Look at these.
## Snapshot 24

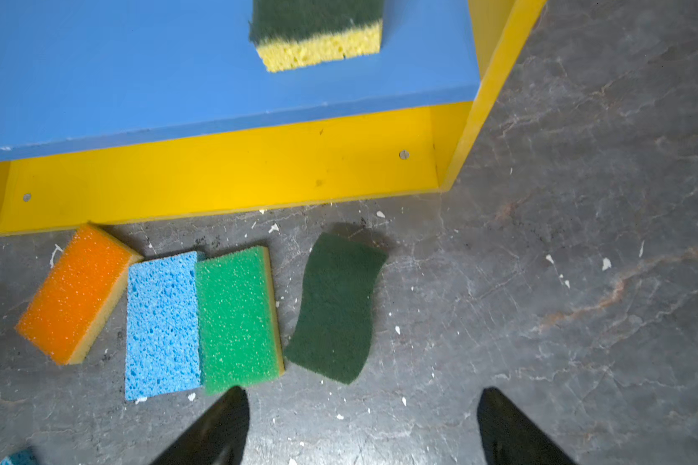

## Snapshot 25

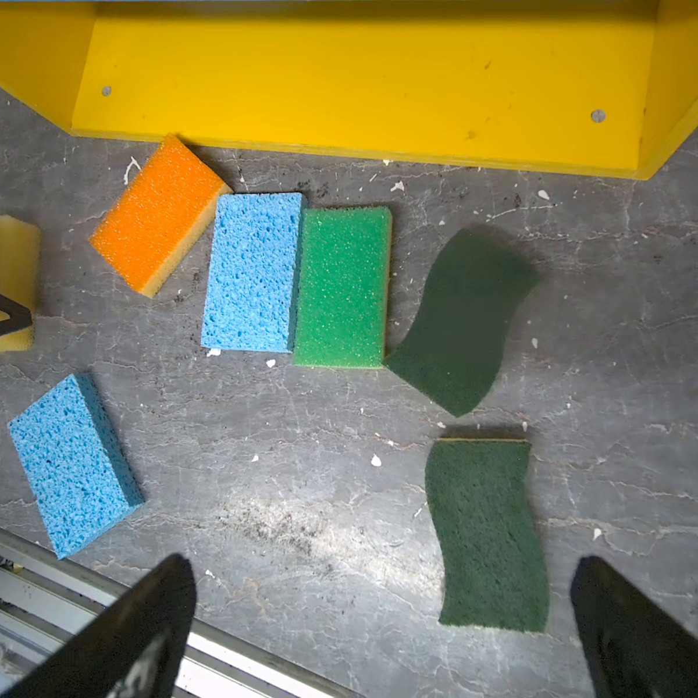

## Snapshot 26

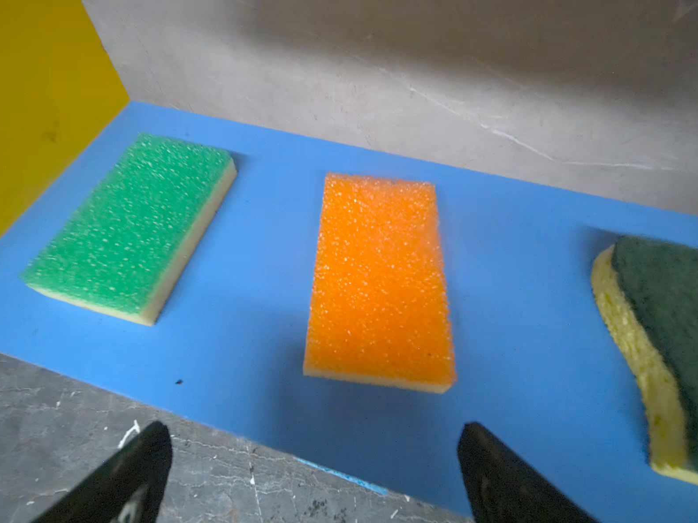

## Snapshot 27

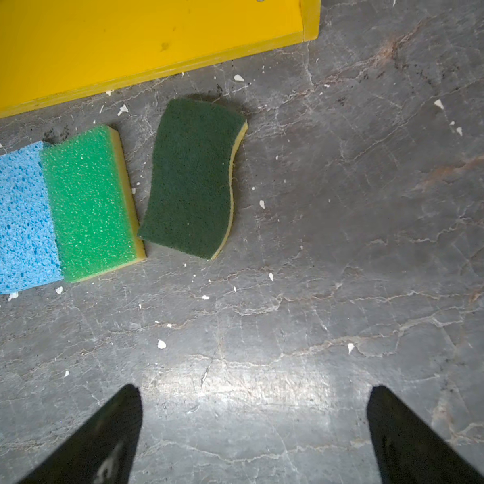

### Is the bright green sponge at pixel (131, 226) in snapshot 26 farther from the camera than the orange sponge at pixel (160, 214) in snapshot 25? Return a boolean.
False

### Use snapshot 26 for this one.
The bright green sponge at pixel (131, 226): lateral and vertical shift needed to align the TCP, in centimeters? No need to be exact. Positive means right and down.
-10, -3

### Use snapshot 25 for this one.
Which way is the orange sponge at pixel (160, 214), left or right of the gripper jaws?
left

